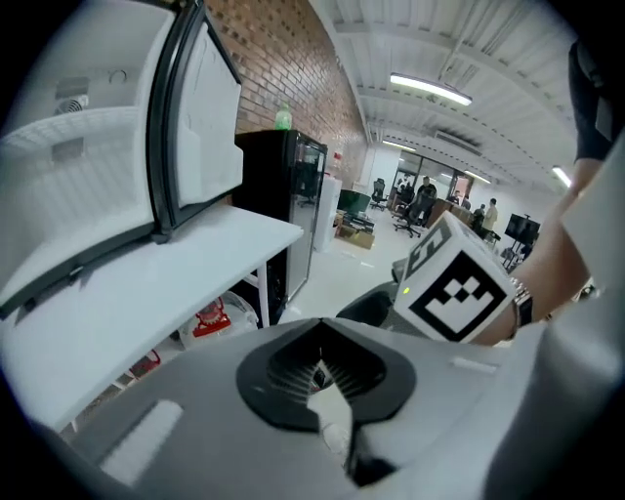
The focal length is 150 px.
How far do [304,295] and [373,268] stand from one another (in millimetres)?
950

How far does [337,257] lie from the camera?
1.731 m

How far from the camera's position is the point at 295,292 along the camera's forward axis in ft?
3.522

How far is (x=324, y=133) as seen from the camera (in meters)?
1.535

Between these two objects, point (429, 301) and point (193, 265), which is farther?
point (193, 265)

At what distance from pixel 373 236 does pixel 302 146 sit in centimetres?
169.2

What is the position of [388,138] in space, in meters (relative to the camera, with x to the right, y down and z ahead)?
(2.524, -3.891, 4.193)

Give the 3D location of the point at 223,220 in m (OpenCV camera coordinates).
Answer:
(-0.250, -0.074, 0.352)

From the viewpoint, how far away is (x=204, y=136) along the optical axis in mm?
256

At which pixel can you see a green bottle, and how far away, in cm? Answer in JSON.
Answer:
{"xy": [284, 118], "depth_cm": 66.1}

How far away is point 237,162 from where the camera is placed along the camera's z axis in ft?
1.455

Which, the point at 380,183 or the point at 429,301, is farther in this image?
the point at 380,183

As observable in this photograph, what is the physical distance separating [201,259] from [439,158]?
6.626 m

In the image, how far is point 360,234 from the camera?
80.55 inches

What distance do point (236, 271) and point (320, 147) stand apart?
0.785m

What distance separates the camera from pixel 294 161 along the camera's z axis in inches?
21.66

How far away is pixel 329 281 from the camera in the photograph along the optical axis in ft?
4.375
